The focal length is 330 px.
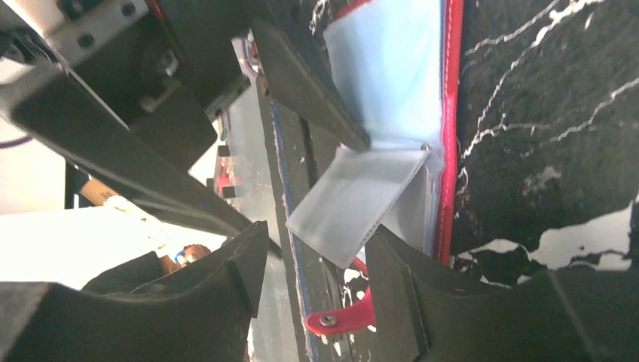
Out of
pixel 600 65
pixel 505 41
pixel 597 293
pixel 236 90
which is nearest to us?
pixel 597 293

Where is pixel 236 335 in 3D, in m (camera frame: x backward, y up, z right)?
(-0.092, -0.043, -0.024)

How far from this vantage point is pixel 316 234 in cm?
16.0

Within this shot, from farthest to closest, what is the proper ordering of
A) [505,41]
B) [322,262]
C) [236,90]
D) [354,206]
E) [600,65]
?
[322,262] → [236,90] → [354,206] → [505,41] → [600,65]

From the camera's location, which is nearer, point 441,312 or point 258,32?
point 441,312

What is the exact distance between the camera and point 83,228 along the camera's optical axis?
201.8 centimetres

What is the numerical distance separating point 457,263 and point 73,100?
0.506ft

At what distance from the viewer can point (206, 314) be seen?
2.88 inches

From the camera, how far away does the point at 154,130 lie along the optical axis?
160 millimetres

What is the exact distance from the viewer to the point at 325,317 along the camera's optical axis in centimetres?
16.2

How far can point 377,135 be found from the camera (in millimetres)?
174

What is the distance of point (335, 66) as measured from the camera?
19.5 centimetres

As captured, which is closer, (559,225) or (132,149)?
(559,225)

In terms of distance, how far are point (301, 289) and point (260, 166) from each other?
8.28 inches

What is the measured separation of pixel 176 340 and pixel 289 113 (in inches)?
11.83

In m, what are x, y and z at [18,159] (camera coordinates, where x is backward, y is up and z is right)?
(-2.172, 0.167, -2.027)

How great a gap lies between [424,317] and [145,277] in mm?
1305

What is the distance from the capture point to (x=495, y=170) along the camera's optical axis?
0.380 ft

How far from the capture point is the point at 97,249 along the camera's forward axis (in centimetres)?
197.1

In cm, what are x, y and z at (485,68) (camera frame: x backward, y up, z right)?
(-11.6, 4.2, 5.9)

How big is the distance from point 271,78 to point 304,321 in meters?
0.25

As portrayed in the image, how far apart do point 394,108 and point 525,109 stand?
0.201 ft

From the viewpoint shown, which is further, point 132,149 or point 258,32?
point 258,32
